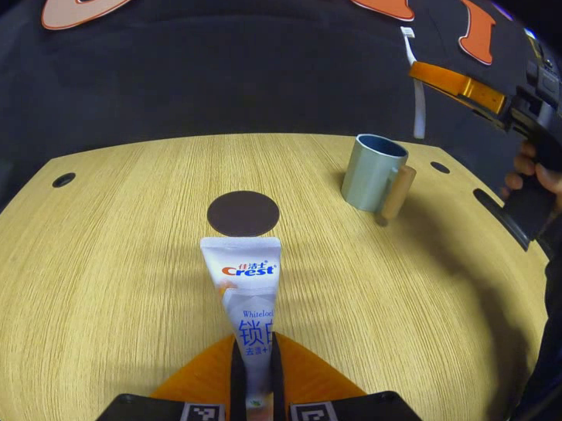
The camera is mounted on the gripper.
Input: Which is farther from the spot the photo was taken from, the desk at (86, 295) or the surface at (91, 96)?
Output: surface at (91, 96)
Input: Would you say the surface at (144, 299) sits under 30 centimeters away from the camera? (yes/no)
Output: Yes.
Input: In terms of distance to the camera, which is greater: the surface at (382, 250) or the surface at (164, 78)?
Output: surface at (164, 78)
Input: distance camera the surface at (355, 311)
Use centimeters.
Output: 20
Input: Range to the surface at (127, 94)? Use centimeters.
Output: 36
Input: What's the distance between the surface at (144, 299) and the desk at (86, 295)? Use centimeters.
Output: 7
Input: Measure the surface at (382, 250) to the surface at (355, 311), straight line. Use centimeters.
Output: 9
Input: For this image, determine the depth of the surface at (72, 242). Use centimeters.
Output: 22
